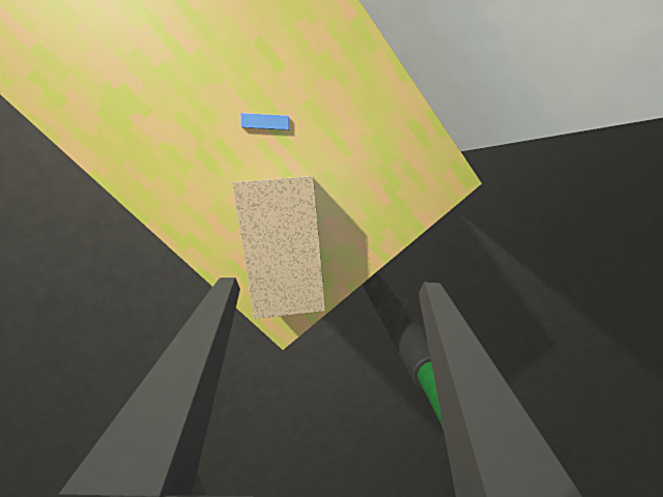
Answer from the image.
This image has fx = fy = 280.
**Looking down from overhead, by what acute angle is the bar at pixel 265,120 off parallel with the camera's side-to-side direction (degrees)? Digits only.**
2

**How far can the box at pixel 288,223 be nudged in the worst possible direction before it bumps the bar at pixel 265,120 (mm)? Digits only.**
82

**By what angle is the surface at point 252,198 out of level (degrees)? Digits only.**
0

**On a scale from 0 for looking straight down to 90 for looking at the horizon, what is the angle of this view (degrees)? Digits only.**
15

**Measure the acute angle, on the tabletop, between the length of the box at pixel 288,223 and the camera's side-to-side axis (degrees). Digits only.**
86

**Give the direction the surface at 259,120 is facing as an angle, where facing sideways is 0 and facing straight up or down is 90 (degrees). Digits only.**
90

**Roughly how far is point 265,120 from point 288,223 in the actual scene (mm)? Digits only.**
189

